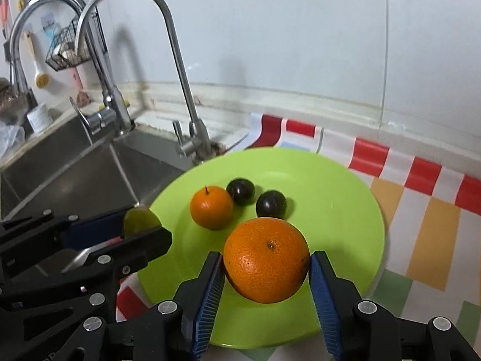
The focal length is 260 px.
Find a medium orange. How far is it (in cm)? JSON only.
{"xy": [266, 254], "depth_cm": 10.6}
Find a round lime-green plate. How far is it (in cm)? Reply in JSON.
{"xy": [334, 209], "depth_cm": 23.2}
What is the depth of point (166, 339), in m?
0.063
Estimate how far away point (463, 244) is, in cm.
19.0
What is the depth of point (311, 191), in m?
0.256
